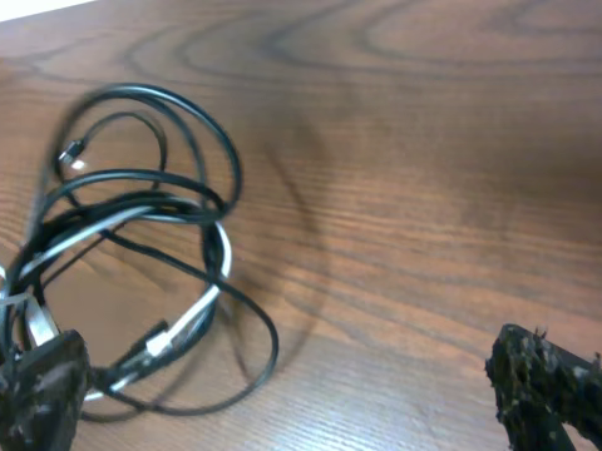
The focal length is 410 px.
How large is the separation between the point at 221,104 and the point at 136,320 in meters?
0.21

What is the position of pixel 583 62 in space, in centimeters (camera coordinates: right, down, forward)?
(18.2, -10.6, 26.9)

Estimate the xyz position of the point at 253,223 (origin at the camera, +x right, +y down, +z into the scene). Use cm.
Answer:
(-3.9, -0.2, 33.4)

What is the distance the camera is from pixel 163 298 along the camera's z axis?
1.148 feet

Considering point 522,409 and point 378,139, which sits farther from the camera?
point 378,139

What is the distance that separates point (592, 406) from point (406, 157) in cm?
24.4

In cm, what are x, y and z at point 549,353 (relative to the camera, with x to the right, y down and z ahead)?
(4.7, 2.4, 7.9)

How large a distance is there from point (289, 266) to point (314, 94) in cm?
14.8

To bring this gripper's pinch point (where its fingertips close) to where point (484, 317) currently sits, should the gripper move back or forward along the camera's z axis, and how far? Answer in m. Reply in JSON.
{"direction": "forward", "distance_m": 0.156}

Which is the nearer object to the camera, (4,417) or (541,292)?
(4,417)

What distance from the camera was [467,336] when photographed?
251mm

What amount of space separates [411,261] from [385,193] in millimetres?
53

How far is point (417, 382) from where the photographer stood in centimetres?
25.5

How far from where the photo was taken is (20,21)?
0.61 meters

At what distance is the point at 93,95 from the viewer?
475mm

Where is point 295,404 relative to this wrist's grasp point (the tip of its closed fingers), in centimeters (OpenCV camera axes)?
(0.1, 8.9, 18.6)

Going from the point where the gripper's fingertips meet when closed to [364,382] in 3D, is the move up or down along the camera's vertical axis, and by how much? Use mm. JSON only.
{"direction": "down", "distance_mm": 68}

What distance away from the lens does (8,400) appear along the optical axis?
6.6cm

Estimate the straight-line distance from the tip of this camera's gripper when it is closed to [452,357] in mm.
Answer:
190

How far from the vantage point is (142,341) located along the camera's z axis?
1.118 ft

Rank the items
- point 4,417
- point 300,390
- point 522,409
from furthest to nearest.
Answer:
point 300,390 → point 522,409 → point 4,417

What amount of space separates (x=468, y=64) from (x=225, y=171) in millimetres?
211

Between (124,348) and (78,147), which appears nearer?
(124,348)

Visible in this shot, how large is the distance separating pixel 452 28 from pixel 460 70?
3.9 cm

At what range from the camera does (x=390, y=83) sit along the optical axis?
32.0cm

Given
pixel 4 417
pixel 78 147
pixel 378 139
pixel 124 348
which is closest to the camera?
pixel 4 417

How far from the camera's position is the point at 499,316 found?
24.8 centimetres
